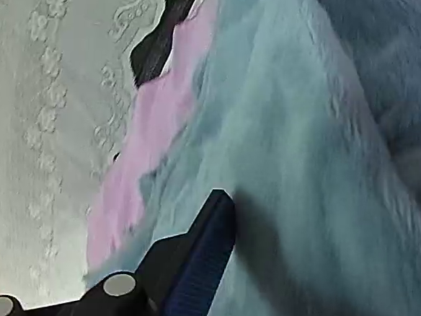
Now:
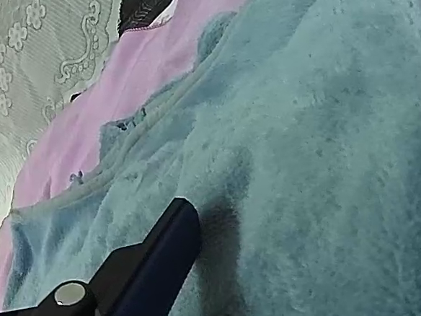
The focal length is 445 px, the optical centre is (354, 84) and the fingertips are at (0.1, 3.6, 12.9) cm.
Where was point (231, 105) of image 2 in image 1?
[220, 138]
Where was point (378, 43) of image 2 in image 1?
[289, 72]
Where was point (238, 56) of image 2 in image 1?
[221, 93]
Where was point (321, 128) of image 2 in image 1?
[262, 147]
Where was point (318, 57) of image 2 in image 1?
[253, 90]
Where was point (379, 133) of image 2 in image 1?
[292, 145]
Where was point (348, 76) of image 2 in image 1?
[272, 103]
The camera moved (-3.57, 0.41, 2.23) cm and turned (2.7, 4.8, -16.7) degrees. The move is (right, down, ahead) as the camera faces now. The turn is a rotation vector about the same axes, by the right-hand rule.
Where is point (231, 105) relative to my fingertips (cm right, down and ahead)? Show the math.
In image 1: (220, 138)
Lens distortion: small
With the camera's turn undone = (220, 138) rotated by (-2.7, -4.8, 16.7) degrees = (164, 113)
Disparity in x = 164 - 231 = -67 px
Pixels from centre = 164 - 354 = -190 px
Depth = (focal length · move right - pixels from centre · move ahead) / disparity = (445 · (-3.57) - (-190) · 2.23) / (-67) = (-1588.65 - (-423.7)) / (-67) = -1164.95 / (-67) = 17.4 cm
Right of the camera ≈ -5.0 cm
Down from the camera ≈ 0.9 cm
From the fingertips = (right, down, depth) - fingertips = (-5.0, 0.9, 17.4) - (0.1, 3.6, 12.9) = (-5.1, -2.7, 4.5) cm
Between the fingers? no
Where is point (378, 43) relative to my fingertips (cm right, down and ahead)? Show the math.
In image 1: (289, 72)
Lens distortion: small
With the camera's turn undone = (289, 72) rotated by (-2.7, -4.8, 16.7) degrees = (254, 69)
Disparity in x = 254 - 378 = -124 px
Pixels from centre = 254 - 354 = -100 px
Depth = (focal length · move right - pixels from centre · move ahead) / disparity = (445 · (-3.57) - (-100) · 2.23) / (-124) = (-1588.65 - (-223)) / (-124) = -1365.65 / (-124) = 11.0 cm
Right of the camera = (x - centre x) · depth / focal length = (378 - 354) · 11.0 / 445 = 0.6 cm
Down from the camera = (y - centre y) · depth / focal length = (43 - 84) · 11.0 / 445 = -1.0 cm
From the fingertips = (right, down, depth) - fingertips = (0.6, -1.0, 11.0) - (0.1, 3.6, 12.9) = (0.5, -4.6, -1.9) cm
Between the fingers? no
